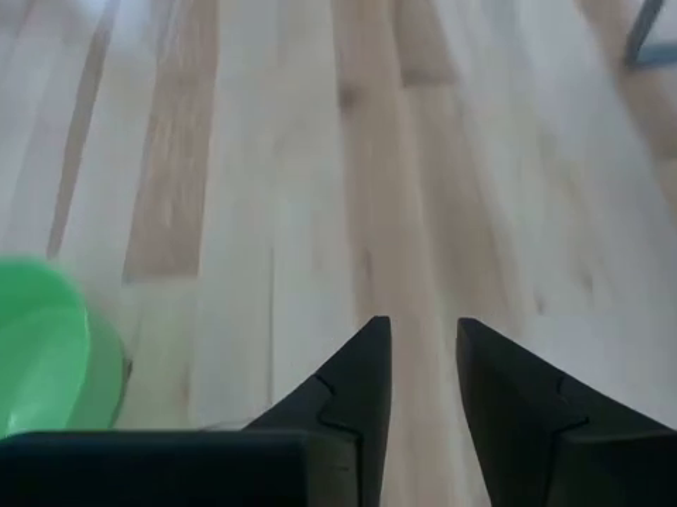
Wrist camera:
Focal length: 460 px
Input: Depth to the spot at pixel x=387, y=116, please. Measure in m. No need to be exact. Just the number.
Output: 0.29
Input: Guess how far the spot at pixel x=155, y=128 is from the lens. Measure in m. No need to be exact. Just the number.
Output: 0.32
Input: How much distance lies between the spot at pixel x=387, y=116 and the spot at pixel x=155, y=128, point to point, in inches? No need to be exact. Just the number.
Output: 6
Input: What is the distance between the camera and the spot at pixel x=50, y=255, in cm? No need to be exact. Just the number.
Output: 29
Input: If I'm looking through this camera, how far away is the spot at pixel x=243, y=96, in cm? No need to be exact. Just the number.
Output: 32
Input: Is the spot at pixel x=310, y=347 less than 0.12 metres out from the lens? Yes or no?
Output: No.
